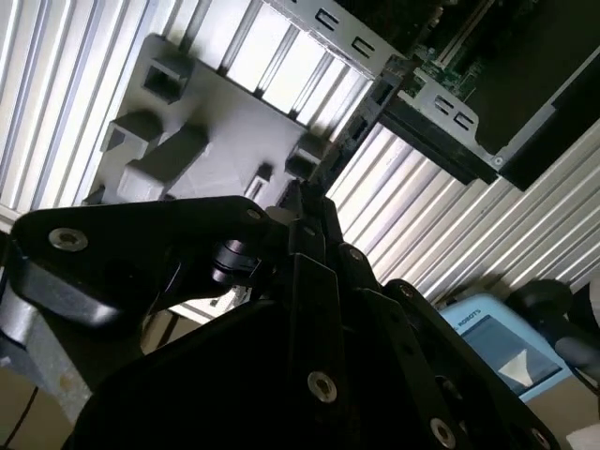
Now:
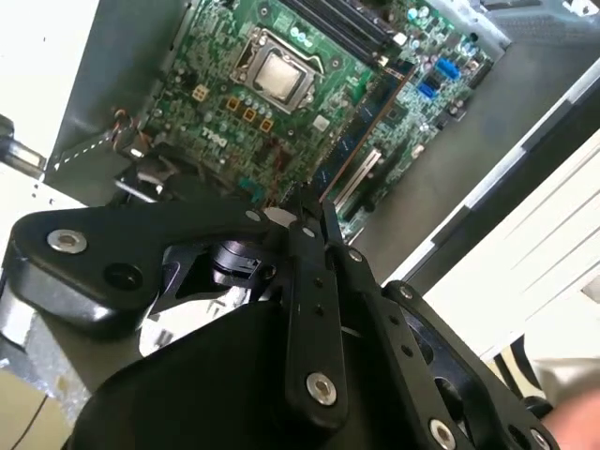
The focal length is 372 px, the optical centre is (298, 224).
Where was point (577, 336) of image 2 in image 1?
out of view
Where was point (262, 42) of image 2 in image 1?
out of view
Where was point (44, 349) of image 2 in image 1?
on the gripper
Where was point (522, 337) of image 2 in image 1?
[585, 286]
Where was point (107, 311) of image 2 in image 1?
on the gripper
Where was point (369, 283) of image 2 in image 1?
on the gripper
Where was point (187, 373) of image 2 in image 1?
on the gripper
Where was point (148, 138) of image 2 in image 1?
out of view
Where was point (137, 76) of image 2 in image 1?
out of view
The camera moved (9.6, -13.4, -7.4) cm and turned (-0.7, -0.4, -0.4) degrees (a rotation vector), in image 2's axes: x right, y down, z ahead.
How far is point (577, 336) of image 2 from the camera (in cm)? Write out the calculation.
Same point in image 1: out of view, so can't triangulate
Estimated depth: about 75.0 cm
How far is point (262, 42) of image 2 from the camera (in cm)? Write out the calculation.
Same point in image 1: out of view, so can't triangulate
Estimated depth: about 32.8 cm
